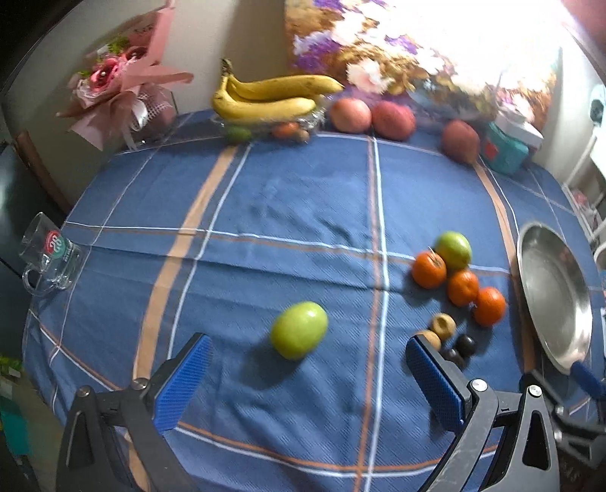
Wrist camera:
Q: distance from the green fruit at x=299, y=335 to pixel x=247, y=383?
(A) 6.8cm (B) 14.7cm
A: A
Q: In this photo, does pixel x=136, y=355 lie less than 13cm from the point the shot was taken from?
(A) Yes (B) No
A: B
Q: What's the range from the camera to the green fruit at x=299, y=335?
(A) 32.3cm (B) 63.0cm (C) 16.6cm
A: C
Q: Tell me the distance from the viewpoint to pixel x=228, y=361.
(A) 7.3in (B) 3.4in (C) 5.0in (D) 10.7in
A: A
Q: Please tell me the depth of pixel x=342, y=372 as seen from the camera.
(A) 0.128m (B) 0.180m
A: B
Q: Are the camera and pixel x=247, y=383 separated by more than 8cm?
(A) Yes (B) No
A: A
